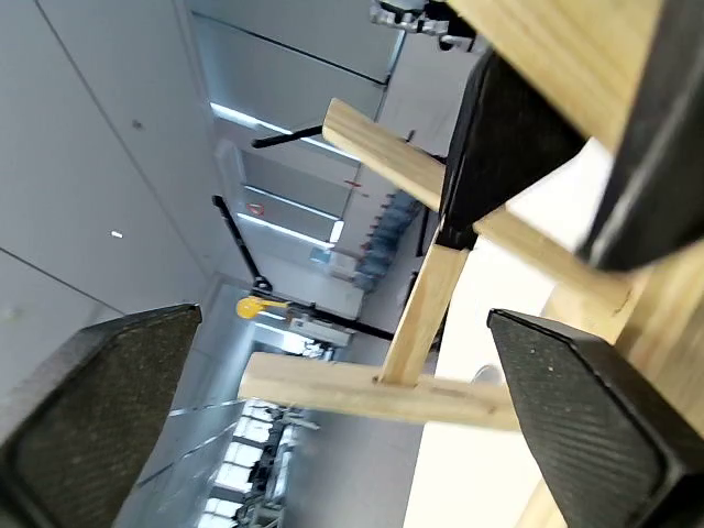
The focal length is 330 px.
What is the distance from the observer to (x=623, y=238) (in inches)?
2.19

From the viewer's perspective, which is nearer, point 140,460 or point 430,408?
point 140,460

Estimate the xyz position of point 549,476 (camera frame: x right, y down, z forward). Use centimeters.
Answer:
(4.3, 4.1, 7.3)

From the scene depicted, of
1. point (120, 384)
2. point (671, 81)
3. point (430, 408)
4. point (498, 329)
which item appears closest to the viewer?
point (671, 81)

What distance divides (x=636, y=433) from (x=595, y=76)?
0.077 metres

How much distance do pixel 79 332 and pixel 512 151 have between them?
0.119 meters

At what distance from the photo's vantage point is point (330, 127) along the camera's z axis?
0.532ft

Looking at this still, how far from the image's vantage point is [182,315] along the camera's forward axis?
8.9cm

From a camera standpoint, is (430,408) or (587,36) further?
(430,408)

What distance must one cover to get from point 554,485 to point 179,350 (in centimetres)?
9.3

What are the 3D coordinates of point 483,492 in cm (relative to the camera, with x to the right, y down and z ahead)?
(11.7, 18.2, 29.8)

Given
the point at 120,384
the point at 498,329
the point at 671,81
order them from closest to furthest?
the point at 671,81 → the point at 120,384 → the point at 498,329

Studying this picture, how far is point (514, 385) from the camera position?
3.42 inches

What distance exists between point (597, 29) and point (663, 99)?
0.132 ft

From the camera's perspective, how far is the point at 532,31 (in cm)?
7.6

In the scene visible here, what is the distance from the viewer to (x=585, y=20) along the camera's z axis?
0.234ft

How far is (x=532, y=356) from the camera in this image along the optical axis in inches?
3.07

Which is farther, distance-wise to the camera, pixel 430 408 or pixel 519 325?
pixel 430 408

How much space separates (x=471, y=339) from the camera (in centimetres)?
41.6

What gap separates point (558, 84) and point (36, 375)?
0.125 meters

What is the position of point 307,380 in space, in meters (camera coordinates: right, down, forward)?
(-0.021, 0.043, 0.155)

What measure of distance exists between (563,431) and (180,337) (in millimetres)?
91

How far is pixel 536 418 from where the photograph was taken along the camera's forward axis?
0.077 metres
